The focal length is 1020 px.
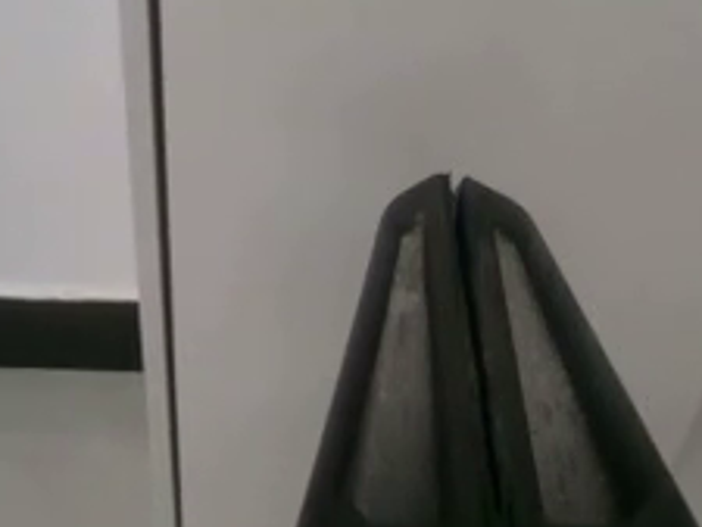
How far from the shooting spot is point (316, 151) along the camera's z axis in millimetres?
359

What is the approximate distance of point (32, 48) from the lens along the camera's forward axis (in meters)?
0.660

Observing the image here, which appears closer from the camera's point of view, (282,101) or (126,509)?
(282,101)

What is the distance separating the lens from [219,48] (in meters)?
0.328

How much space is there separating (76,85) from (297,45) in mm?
388

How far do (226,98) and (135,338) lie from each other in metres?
0.501

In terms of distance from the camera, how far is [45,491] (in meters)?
0.750

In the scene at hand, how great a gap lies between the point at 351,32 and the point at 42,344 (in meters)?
0.558

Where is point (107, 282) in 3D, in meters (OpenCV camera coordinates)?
(-0.188, 0.014, 0.790)

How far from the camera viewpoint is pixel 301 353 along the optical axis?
425 mm

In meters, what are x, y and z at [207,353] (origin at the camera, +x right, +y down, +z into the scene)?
(-0.059, 0.037, 0.421)

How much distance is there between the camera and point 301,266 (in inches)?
15.51

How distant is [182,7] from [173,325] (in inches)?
5.48

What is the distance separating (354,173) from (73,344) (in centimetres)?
50.8

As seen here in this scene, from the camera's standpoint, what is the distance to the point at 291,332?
41.6 centimetres

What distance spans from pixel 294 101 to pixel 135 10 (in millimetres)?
61

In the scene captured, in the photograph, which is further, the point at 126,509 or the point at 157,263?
the point at 126,509

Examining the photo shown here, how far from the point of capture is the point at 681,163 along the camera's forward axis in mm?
377

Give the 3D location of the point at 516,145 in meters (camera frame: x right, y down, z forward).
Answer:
(0.059, -0.043, 0.364)

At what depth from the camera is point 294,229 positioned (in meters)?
0.381
